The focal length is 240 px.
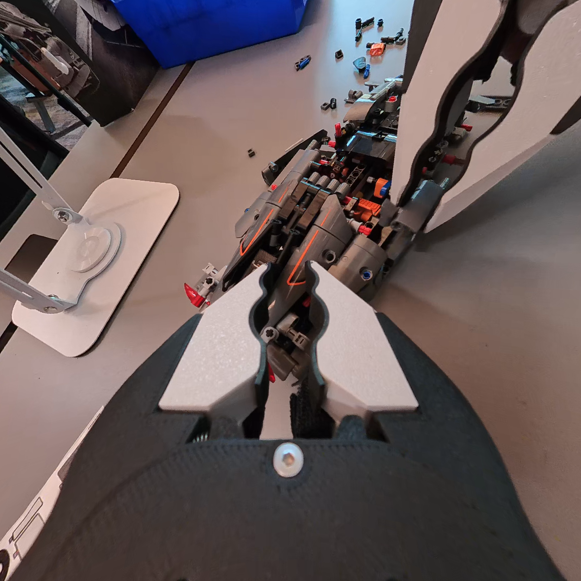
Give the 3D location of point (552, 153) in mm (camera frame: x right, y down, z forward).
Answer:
(204, -107, 190)

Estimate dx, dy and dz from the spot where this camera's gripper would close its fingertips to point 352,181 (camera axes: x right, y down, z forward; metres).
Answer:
(0.046, -0.066, 0.030)

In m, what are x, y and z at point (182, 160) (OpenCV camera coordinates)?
(-0.146, -0.175, 0.329)

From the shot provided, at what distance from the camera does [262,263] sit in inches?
6.31

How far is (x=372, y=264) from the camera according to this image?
0.155 meters

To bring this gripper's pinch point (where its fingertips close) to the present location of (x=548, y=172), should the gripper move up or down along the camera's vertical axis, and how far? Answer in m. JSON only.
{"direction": "up", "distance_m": 0.074}

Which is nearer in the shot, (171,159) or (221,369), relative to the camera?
(221,369)

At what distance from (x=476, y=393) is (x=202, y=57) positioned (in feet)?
1.970

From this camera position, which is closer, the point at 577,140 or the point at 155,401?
the point at 155,401

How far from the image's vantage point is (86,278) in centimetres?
28.2

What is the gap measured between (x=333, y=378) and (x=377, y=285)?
123 mm

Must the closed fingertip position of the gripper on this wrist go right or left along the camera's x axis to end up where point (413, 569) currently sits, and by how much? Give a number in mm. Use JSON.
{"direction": "right", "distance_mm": 19}

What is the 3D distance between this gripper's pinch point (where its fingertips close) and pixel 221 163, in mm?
225

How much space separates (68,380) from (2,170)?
86.9 centimetres

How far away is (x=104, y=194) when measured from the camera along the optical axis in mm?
345

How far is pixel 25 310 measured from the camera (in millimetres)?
299

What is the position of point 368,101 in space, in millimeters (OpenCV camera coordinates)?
(62, -149, 192)

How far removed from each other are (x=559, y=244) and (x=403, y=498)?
8.43 inches

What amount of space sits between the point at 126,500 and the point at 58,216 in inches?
15.87

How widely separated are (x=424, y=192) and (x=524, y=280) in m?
0.093

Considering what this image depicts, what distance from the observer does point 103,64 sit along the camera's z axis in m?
0.376

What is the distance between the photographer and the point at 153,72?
450 mm

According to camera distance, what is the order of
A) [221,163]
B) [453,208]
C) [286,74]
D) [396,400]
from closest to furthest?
[396,400]
[453,208]
[221,163]
[286,74]

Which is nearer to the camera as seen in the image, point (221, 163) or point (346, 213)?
point (346, 213)

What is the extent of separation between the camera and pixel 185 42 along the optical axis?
40.1 centimetres

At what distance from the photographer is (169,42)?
40.7 cm

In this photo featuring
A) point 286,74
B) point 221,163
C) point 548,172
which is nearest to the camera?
point 548,172
